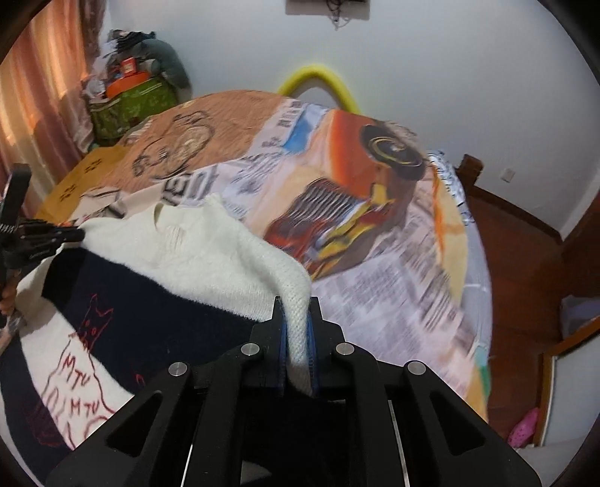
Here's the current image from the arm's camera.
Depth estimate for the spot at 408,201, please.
32.4 cm
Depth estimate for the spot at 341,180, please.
37.1 cm
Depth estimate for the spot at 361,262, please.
18.2 cm
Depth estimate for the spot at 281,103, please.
49.1 cm
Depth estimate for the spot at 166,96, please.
115.8 cm
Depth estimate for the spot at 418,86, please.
82.6 cm
